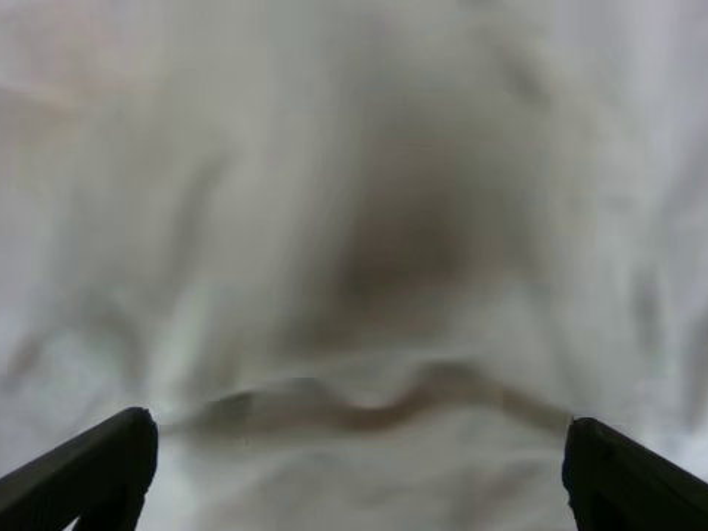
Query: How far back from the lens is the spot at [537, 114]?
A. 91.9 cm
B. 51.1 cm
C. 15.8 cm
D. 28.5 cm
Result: C
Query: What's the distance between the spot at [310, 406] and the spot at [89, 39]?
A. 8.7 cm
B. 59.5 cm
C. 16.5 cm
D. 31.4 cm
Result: C
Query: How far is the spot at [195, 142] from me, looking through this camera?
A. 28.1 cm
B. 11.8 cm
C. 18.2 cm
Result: C
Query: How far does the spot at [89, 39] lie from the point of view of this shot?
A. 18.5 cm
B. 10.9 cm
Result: A
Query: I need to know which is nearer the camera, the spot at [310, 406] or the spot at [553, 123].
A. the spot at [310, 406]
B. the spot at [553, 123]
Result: B
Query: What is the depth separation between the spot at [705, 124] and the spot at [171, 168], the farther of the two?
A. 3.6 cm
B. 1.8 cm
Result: A
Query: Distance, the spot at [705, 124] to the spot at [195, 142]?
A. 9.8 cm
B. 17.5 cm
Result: B
